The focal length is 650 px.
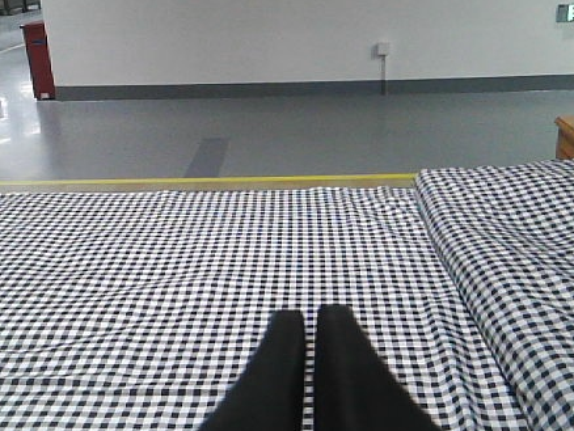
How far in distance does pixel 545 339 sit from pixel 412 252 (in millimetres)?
407

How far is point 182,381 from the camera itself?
86.9cm

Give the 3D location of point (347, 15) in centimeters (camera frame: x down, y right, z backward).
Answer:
(-137.2, 41.6, -438.5)

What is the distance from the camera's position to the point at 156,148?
3.620 meters

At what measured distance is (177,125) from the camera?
4.047 meters

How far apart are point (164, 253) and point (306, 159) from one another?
2149 mm

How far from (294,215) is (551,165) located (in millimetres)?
560

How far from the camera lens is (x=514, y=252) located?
3.392ft

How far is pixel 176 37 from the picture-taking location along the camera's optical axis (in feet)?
14.775

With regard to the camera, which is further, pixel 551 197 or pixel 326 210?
pixel 326 210

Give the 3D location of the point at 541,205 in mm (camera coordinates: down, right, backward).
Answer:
(-19, 474, -1197)

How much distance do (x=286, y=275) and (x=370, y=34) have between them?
11.869 ft

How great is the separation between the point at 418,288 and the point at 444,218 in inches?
7.81

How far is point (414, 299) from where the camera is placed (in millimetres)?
1038

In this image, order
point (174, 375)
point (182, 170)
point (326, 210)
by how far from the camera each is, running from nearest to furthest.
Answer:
point (174, 375) → point (326, 210) → point (182, 170)

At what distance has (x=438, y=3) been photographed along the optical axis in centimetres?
432.1

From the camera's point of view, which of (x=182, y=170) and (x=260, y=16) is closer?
(x=182, y=170)

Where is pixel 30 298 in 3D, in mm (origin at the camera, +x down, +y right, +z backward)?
(136, -422, -1102)

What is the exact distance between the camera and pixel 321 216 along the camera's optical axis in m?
1.361

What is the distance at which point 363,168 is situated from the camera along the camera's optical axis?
3.162m

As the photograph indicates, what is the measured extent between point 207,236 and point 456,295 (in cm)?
51.2

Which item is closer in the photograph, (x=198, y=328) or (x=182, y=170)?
(x=198, y=328)

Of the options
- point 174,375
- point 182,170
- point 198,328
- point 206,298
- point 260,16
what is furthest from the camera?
point 260,16
